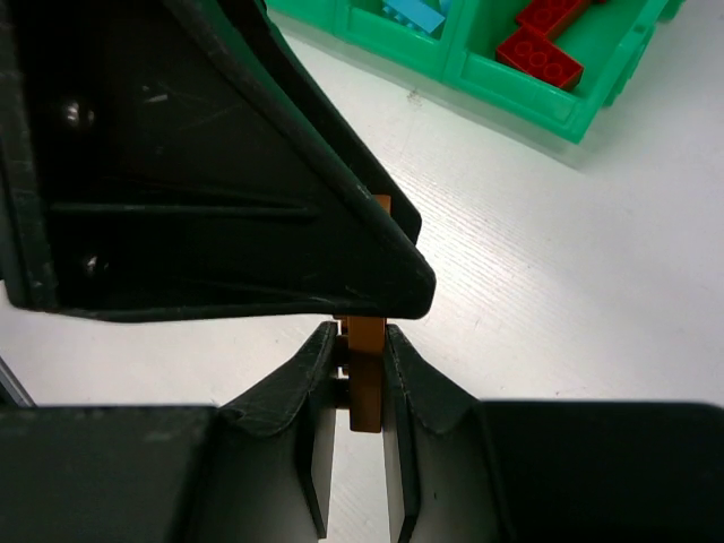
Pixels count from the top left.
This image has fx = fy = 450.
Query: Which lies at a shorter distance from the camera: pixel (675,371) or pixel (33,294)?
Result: Pixel (33,294) is the nearer one.
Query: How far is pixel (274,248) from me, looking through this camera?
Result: 97 millimetres or so.
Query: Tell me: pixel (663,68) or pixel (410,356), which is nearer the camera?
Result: Pixel (410,356), it seems.
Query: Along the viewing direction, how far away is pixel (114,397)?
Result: I'd estimate 395 millimetres.
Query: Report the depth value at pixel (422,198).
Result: Around 366 millimetres.
